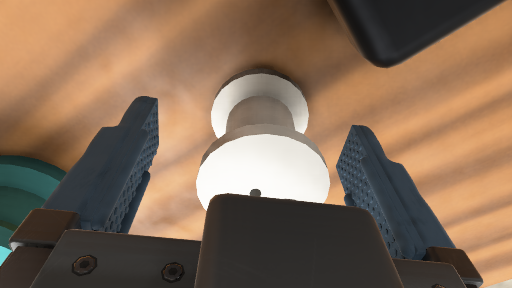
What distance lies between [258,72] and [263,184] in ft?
0.23

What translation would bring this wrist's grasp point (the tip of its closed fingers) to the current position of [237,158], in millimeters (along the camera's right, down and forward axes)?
(-7, 11, -29)

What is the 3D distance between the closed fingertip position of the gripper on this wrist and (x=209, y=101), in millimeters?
48

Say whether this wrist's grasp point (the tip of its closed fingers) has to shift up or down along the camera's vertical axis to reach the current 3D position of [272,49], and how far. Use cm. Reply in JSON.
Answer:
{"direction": "up", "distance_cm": 4.8}

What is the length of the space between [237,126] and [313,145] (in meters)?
0.04

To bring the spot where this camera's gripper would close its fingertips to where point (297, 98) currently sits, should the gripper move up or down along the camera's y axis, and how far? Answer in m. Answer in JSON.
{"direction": "up", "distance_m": 0.022}

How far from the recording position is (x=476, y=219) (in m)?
0.26

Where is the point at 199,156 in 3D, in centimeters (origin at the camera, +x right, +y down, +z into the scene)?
(-3.9, 0.9, 21.6)

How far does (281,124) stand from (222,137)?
35 millimetres

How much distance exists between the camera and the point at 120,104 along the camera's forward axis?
7.55 inches

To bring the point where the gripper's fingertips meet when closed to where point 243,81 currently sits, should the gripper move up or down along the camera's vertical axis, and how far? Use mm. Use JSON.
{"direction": "up", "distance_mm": 30}

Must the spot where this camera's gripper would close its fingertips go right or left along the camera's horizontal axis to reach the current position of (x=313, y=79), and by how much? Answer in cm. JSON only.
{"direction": "right", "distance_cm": 3.5}

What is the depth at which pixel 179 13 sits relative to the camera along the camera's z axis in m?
0.16

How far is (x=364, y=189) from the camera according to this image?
0.437 ft

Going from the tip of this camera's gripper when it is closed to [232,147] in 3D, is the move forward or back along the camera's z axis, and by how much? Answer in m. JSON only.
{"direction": "back", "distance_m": 0.033}

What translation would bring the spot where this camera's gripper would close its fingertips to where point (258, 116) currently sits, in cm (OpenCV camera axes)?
(0.2, -0.9, -0.4)

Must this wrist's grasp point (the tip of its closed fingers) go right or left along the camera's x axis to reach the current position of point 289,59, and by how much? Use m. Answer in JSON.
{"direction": "right", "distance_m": 0.020}

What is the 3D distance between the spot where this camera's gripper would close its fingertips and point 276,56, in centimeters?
5.0

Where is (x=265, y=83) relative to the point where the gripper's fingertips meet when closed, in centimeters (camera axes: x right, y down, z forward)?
(0.6, -2.9, 1.5)

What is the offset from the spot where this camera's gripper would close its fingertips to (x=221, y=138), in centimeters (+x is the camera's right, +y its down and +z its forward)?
(-1.3, 0.2, -2.8)
